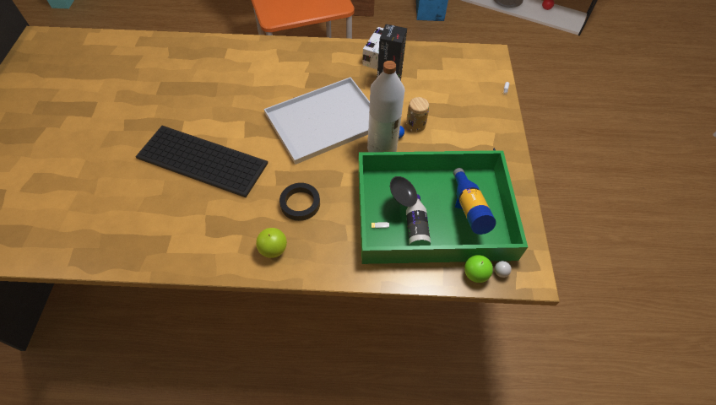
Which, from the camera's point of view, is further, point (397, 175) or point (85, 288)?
point (85, 288)

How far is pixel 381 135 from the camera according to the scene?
4.140 feet

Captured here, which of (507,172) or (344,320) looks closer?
(507,172)

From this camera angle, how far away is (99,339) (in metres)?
1.75

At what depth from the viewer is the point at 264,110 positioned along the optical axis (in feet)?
4.66

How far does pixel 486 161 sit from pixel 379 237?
1.254 ft

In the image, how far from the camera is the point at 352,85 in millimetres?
1509

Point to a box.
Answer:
(392, 47)

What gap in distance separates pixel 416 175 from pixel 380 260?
0.979ft

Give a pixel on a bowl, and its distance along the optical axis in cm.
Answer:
(403,191), 122.0 cm

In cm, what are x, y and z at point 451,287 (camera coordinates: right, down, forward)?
(22.9, 20.9, 113.6)

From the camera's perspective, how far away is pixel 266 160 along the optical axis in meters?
1.32

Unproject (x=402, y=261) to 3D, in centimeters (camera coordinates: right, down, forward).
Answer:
(11.1, 14.7, 115.9)

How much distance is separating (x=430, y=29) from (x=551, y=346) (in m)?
1.91

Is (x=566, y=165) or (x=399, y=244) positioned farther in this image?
(x=566, y=165)

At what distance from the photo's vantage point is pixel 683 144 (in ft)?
7.58

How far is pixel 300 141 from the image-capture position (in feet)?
4.52

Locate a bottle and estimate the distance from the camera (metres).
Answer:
(418,224), 1.165 metres

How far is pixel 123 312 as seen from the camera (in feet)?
5.92

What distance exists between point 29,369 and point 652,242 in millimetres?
2532
